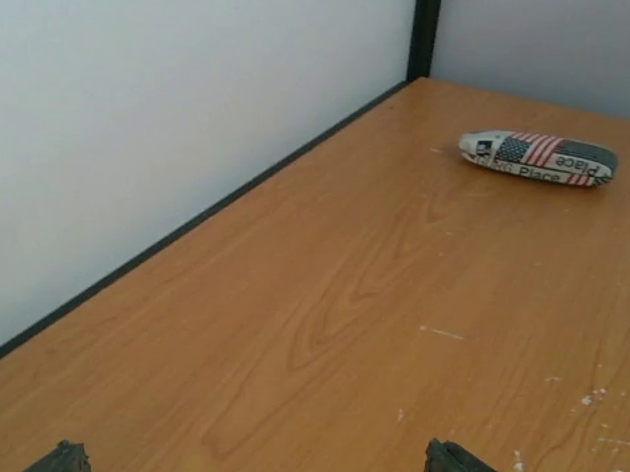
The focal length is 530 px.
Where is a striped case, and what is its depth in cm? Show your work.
Position in the image: (543, 157)
Endpoints: (533, 179), (541, 134)
Span in pixels = sqrt((541 - 533)^2 + (179 - 134)^2) = 46 px
Physical span: about 5.0 cm
Depth = focal length * physical span / span in pixels = 530 * 5.0 / 46 = 57.6 cm
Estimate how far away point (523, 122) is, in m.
0.69
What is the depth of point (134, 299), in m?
0.48
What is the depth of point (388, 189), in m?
0.59
